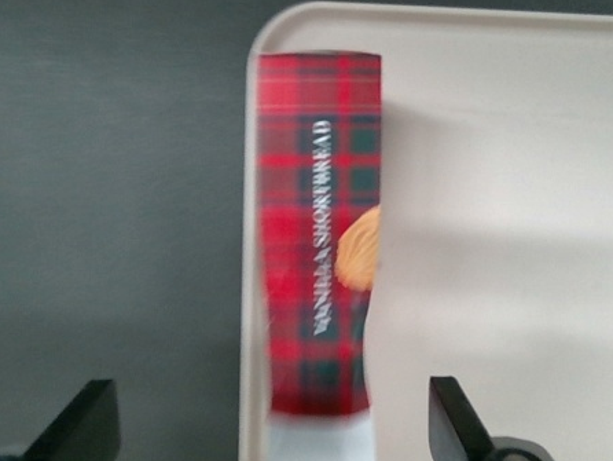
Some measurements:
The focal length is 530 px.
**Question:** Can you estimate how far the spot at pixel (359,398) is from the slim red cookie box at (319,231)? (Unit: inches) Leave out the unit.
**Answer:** 2.4

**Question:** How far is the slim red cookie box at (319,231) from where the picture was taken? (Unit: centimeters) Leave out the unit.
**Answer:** 17.7

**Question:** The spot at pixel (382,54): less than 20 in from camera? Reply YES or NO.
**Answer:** YES

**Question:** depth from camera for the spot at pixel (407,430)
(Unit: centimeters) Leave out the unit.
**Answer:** 30.1

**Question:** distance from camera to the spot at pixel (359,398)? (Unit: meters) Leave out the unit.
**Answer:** 0.186

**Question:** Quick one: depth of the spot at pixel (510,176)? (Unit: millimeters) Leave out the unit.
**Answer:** 284

